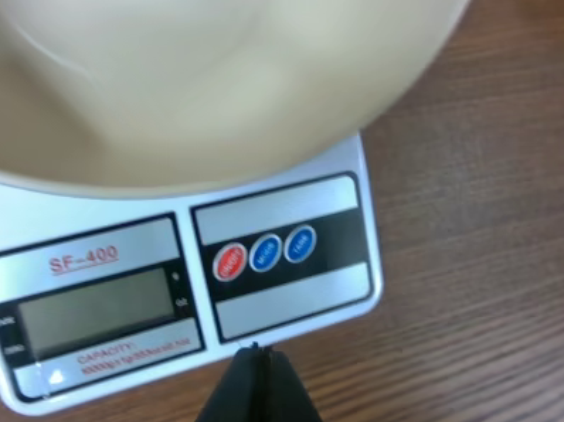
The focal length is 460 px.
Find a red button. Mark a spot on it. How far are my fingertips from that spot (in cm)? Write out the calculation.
Where the fingertips would meet: pixel (262, 373), depth ≈ 9.5 cm
Red button: pixel (230, 261), depth ≈ 17.3 cm
Forward = object depth − fingertip depth = 17.3 − 9.5 = 7.8 cm
Right of the fingertips ≈ -1.3 cm
Down from the fingertips ≈ -1.5 cm
Straight-line distance = √(forward² + right² + down²) = √(7.8² + (-1.3)² + (-1.5)²) = 8.0 cm
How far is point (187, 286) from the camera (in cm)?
17.0
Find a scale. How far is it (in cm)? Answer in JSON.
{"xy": [122, 289], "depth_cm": 16.3}
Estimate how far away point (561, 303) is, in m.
0.235
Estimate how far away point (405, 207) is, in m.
0.212
